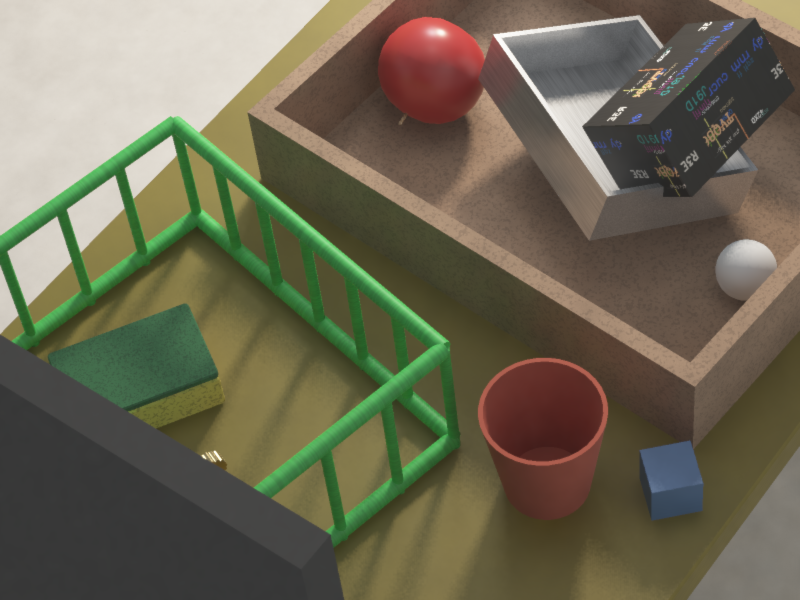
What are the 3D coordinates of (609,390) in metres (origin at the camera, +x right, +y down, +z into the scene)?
(0.144, 0.062, 1.553)

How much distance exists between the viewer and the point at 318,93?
168.3cm

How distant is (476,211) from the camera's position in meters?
1.665

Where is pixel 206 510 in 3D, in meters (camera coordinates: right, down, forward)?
(-0.081, 0.088, 0.951)

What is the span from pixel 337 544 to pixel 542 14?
1.640 feet

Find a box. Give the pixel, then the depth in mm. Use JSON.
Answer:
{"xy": [690, 107], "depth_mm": 1547}

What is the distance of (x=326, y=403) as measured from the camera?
5.173 feet

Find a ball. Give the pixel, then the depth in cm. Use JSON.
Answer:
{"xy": [744, 268], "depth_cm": 156.4}

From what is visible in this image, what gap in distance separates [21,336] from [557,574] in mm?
426

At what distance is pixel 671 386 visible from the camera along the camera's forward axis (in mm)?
1490

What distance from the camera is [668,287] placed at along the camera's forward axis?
1.608 meters

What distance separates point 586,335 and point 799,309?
154 millimetres

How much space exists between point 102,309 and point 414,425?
254mm

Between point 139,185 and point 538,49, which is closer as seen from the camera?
point 538,49

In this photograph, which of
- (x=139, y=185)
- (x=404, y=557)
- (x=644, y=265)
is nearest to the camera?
(x=404, y=557)

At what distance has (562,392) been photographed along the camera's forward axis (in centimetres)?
149.4

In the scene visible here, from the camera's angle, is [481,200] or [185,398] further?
[481,200]

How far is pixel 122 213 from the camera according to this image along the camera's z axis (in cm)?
169.7

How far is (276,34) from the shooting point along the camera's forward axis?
269.1 centimetres
